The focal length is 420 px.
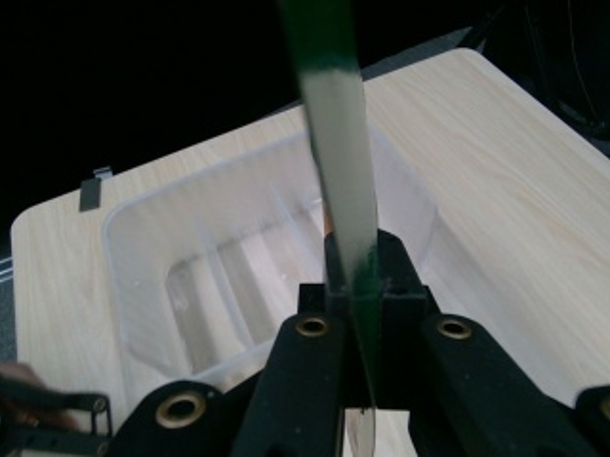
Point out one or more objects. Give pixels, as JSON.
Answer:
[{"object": "pouch", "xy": [340, 179]}]

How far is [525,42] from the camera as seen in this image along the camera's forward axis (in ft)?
4.333

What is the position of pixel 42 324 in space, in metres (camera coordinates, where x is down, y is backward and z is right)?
(0.088, -0.385, -0.240)

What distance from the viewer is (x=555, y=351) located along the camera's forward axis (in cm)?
32.6

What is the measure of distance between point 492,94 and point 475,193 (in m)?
0.160

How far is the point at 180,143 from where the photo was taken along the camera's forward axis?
109.2 cm

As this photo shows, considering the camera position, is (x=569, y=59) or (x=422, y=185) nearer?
(x=422, y=185)

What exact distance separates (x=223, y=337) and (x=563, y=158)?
39.3 cm

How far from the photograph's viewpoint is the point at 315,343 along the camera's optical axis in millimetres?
67

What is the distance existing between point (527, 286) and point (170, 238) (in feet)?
1.055

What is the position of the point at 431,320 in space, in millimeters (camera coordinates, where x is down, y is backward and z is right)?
(16, -72, 22)

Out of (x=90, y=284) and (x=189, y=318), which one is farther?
(x=90, y=284)

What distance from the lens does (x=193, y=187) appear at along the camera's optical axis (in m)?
0.349

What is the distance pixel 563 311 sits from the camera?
34.3cm

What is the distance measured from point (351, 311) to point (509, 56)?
64.00 inches

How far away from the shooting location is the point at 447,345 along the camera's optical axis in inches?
2.56

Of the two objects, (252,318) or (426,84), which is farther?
(426,84)

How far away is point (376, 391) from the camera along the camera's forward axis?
80 millimetres
